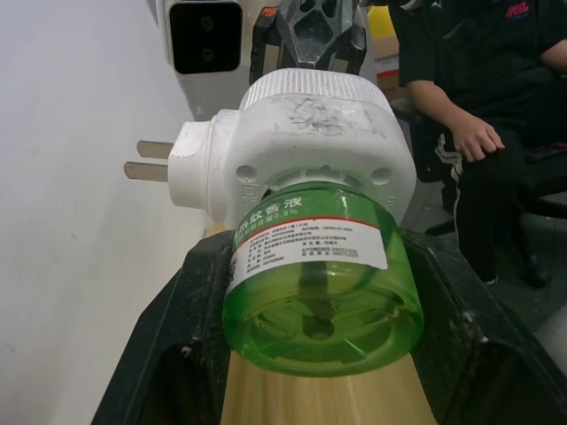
(1) Depth estimate for the point at (547, 16), please.
Solution: 36.0 in.
(2) Which is farther from the spot the photo was taken from, the point at (258, 257) or the point at (250, 26)?
Solution: The point at (250, 26).
(3) Between the point at (351, 154) and the point at (554, 146), what's closest to the camera?
Solution: The point at (351, 154).
